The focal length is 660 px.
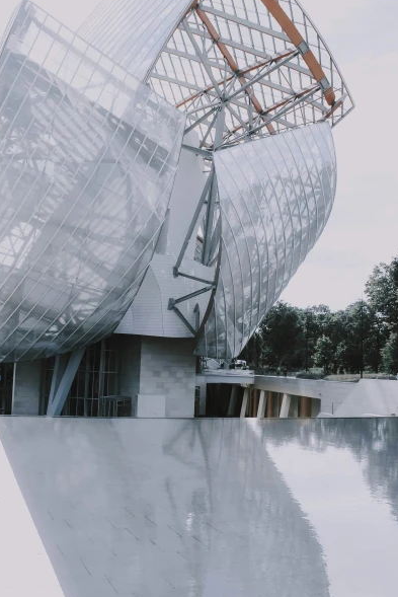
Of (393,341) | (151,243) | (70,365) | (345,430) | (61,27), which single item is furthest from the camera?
(393,341)

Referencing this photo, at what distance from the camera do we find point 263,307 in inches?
1277

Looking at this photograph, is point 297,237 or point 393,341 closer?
point 297,237

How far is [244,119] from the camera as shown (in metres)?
41.6

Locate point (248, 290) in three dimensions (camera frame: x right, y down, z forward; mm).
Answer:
(2260, -370, 30024)

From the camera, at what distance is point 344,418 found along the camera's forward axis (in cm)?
1661

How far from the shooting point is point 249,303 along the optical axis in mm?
30756

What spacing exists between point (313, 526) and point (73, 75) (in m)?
18.4

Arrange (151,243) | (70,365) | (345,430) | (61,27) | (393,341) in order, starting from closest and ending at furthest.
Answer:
(345,430), (61,27), (151,243), (70,365), (393,341)

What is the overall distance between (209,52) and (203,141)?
4884 millimetres

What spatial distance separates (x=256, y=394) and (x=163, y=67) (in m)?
25.9

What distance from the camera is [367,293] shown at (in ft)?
173

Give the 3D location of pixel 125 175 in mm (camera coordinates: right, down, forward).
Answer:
(-2520, -4177, 22359)

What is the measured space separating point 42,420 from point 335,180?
23869 millimetres

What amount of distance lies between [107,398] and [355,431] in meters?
20.5

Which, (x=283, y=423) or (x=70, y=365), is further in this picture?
(x=70, y=365)

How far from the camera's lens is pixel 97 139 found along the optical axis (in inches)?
849

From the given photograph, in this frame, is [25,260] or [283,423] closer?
[283,423]

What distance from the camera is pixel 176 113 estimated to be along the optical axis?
22661 millimetres

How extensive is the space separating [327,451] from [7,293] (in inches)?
638

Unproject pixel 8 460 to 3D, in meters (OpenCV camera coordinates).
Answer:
(-2.28, 1.94, 7.93)

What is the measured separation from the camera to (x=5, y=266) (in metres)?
22.9

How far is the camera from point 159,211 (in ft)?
77.7
